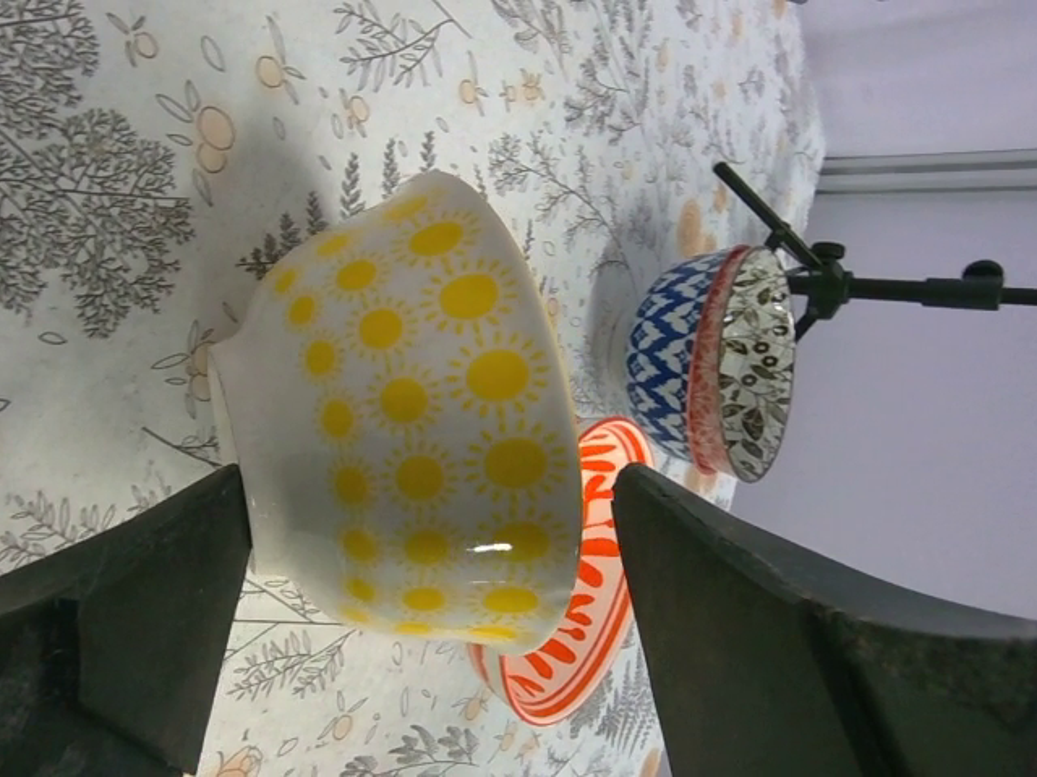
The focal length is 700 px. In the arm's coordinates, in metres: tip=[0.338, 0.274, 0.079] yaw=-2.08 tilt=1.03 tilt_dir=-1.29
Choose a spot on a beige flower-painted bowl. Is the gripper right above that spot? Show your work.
Beige flower-painted bowl: pixel (386, 379)
Where the gripper would land: (430, 482)
Gap right in the image ≈ -0.017 m
Gap up in the image ≈ 0.026 m
Image right, in the arm's axes = (cos(yaw), sin(yaw)) = (cos(-2.08), sin(-2.08)) = (-0.487, -0.873)
Image up, in the arm's axes = (-sin(yaw), cos(yaw)) = (0.873, -0.487)
Move = gap right · image right + gap up · image up = -0.017 · (-0.487, -0.873) + 0.026 · (0.873, -0.487) = (0.031, 0.002) m
New position = tip + move = (0.338, 0.274) + (0.031, 0.002) = (0.369, 0.276) m
Length of the move = √(0.031² + 0.002²) = 0.031 m
Lined up (within 0.02 m)? 0.031 ≥ 0.02, so no
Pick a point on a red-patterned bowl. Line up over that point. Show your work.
Red-patterned bowl: pixel (545, 680)
Where the gripper would land: (430, 482)
Gap right in the image ≈ 0.103 m
Gap up in the image ≈ -0.118 m
Image right, in the arm's axes = (cos(yaw), sin(yaw)) = (cos(-2.08), sin(-2.08)) = (-0.487, -0.873)
Image up, in the arm's axes = (-sin(yaw), cos(yaw)) = (0.873, -0.487)
Move = gap right · image right + gap up · image up = 0.103 · (-0.487, -0.873) + (-0.118) · (0.873, -0.487) = (-0.153, -0.032) m
New position = tip + move = (0.338, 0.274) + (-0.153, -0.032) = (0.185, 0.242) m
Length of the move = √((-0.153)² + (-0.032)²) = 0.156 m
Lined up before the move (within 0.02 m)? 0.156 ≥ 0.02, so no
